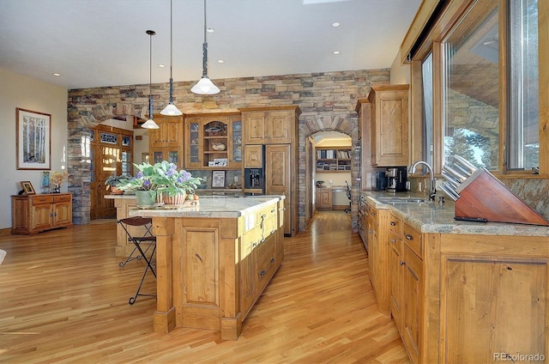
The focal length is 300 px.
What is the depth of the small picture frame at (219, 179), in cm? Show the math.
Endpoints: (218, 170), (218, 188)
Physical size ≈ 38.5 cm
Size in pixels = 188 - 170 = 18 px
Depth = focal length * physical size / size in pixels = 300 * 38.5 / 18 = 641.7 cm
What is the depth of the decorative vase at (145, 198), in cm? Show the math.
Endpoints: (136, 198), (154, 198)
Physical size ≈ 15.0 cm
Size in pixels = 154 - 136 = 18 px
Depth = focal length * physical size / size in pixels = 300 * 15.0 / 18 = 250.0 cm
